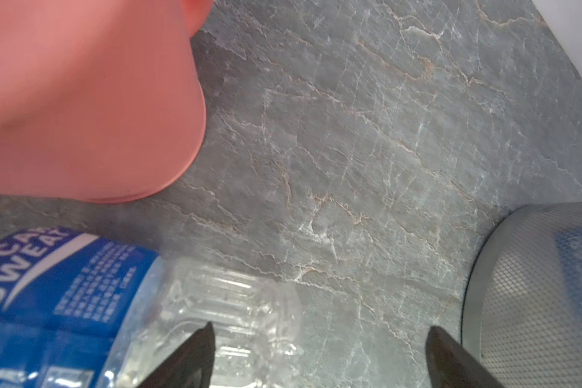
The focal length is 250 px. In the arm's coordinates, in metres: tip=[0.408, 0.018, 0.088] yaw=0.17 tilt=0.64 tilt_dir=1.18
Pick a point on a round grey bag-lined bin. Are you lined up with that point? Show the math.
Round grey bag-lined bin: at (564, 312)
Spot straight below the gripper: (271, 291)
Offset right in the picture ≈ 0.170 m
Offset up in the picture ≈ -0.011 m
Picture right, in the arm's axes = (cos(yaw), sin(yaw)) = (cos(0.17), sin(0.17)) = (0.986, 0.169)
Picture up, in the arm's axes = (-sin(yaw), cos(yaw)) = (-0.169, 0.986)
Move = offset right * picture right + offset up * picture up = 0.170 * (0.986, 0.169) + (-0.011) * (-0.169, 0.986) = (0.169, 0.018) m
Target = tip + move = (0.408, 0.018) + (0.169, 0.018) = (0.577, 0.036) m
Distance to move = sqrt(0.169^2 + 0.018^2) = 0.170 m
Lined up (within 0.02 m)? 0.170 >= 0.02, so no
